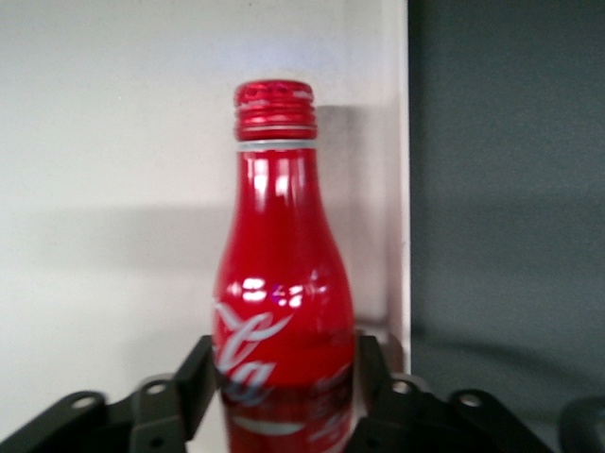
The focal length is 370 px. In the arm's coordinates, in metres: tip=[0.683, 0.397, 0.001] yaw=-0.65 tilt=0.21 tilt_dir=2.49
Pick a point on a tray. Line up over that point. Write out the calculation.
Tray: pixel (113, 142)
Spot straight below the gripper: (284, 351)
Gap right in the picture ≈ -0.094 m
Gap up in the picture ≈ 0.093 m
Picture right, in the arm's axes = (cos(yaw), sin(yaw)) = (cos(-0.65), sin(-0.65)) = (0.796, -0.605)
Picture up, in the arm's axes = (-sin(yaw), cos(yaw)) = (0.605, 0.796)
Move = gap right × picture right + gap up × picture up = -0.094 × (0.796, -0.605) + 0.093 × (0.605, 0.796) = (-0.019, 0.131) m
Goal = tip + move = (0.683, 0.397) + (-0.019, 0.131) = (0.664, 0.528) m
Length of the move = √((-0.019)² + 0.131²) = 0.132 m
Lined up before the move (within 0.02 m)? 0.132 ≥ 0.02, so no
